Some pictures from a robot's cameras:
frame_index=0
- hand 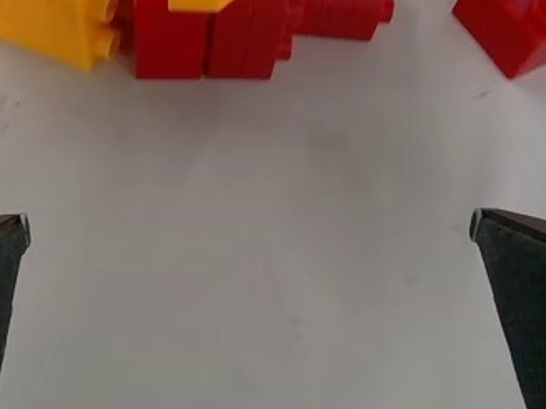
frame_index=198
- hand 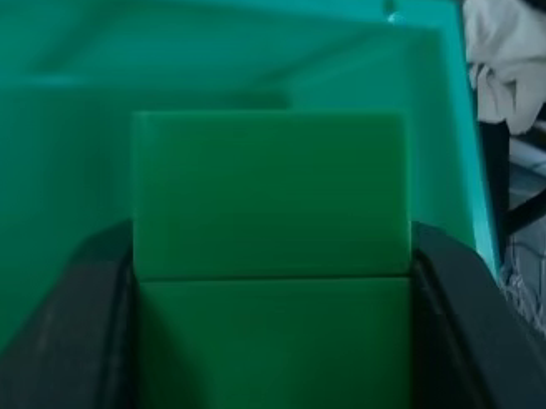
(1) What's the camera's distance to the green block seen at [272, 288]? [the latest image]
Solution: Maybe 7.7 centimeters.
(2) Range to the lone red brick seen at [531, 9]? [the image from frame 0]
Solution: Depth: 19.1 centimeters.
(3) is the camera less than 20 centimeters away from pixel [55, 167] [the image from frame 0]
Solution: Yes.
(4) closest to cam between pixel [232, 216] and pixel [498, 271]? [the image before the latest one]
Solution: Pixel [498, 271] is closer to the camera.
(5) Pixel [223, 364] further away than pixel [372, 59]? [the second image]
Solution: No.
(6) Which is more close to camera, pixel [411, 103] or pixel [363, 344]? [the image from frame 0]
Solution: Pixel [363, 344] is closer to the camera.
